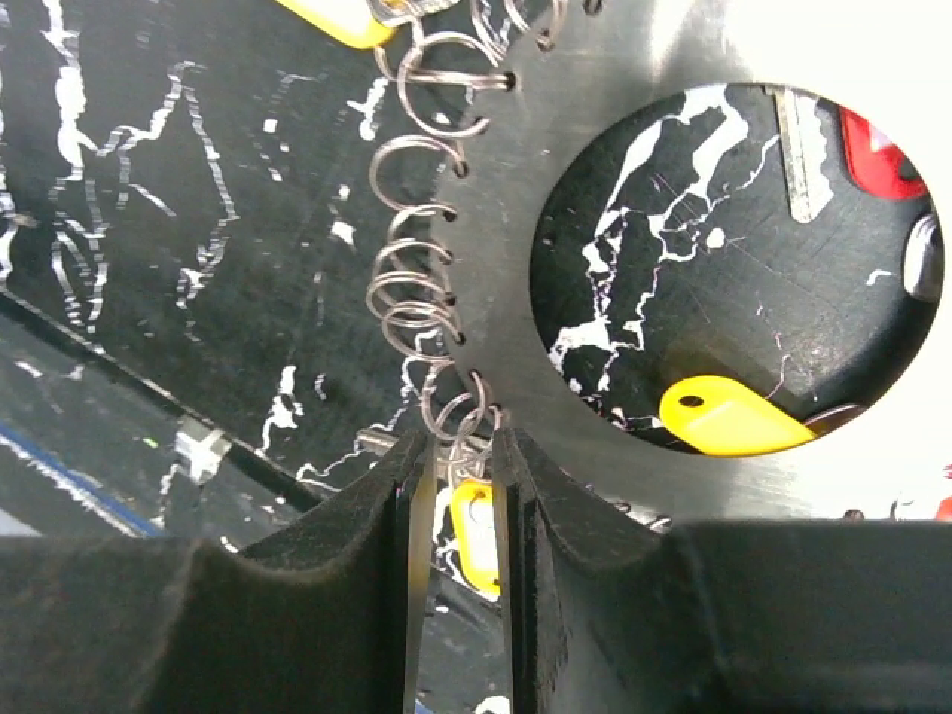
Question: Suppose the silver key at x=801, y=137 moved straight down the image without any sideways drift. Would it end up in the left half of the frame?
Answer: No

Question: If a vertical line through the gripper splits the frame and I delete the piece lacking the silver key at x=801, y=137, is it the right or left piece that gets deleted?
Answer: Left

